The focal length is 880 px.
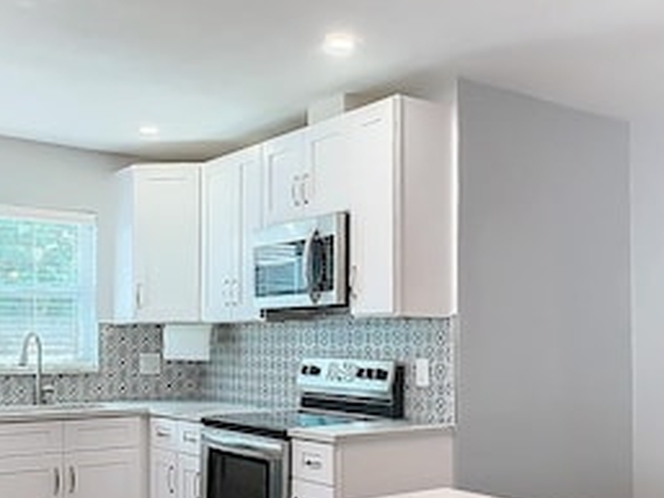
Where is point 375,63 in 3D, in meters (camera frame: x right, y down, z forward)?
(0.18, -0.73, 3.62)

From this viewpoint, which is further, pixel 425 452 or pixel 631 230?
pixel 631 230

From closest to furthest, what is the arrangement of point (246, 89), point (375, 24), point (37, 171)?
point (375, 24) < point (246, 89) < point (37, 171)

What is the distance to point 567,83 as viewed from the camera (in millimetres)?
3885

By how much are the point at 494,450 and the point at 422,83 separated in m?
1.61

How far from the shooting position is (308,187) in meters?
4.12

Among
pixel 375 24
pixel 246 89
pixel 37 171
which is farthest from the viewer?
pixel 37 171

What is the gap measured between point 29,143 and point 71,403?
1499mm

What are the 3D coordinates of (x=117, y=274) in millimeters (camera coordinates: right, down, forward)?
(-1256, 168, 5262)

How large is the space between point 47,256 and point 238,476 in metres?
2.12

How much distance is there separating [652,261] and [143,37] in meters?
2.67

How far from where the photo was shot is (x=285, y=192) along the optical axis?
14.1ft

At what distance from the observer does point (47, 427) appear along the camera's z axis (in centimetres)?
433

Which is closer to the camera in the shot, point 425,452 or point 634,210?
point 425,452

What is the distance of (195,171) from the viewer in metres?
5.07

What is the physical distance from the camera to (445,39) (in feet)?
10.9

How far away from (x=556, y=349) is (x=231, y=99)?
1914mm

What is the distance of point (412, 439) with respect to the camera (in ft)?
11.5

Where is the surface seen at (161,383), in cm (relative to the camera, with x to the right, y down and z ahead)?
(-105, 85, 546)

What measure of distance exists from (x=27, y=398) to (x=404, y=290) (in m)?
2.50

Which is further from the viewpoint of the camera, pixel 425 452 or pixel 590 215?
pixel 590 215

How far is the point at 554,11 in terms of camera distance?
9.97 ft

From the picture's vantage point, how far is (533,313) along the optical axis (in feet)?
13.1
